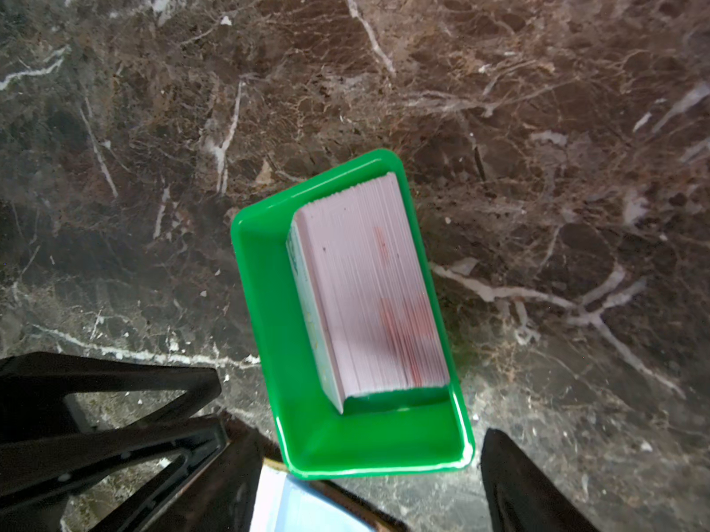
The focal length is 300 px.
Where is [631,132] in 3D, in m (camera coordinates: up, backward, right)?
(0.055, -0.127, 0.121)

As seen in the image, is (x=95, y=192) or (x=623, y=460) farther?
(x=95, y=192)

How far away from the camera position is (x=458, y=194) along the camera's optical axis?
15.5 cm

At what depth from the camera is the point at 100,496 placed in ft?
0.92

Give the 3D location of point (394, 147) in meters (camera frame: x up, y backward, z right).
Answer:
(0.062, -0.168, 0.022)

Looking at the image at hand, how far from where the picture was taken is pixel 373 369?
0.13 m

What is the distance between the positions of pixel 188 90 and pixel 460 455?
0.27 m

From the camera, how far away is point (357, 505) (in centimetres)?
18.1

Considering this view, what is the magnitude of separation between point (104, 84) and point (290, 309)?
0.25 meters

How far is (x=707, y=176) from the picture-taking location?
0.12 meters

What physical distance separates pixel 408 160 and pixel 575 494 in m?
0.18

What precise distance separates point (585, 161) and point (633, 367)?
9.0 centimetres

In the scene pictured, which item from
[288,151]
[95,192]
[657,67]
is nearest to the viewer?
[657,67]

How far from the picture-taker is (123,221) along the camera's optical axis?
0.26 meters

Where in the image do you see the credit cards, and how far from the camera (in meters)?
[370, 285], 0.128 meters

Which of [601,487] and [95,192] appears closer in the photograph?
[601,487]

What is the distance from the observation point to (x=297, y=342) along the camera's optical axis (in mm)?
173

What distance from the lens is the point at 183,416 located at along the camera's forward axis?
0.502 feet
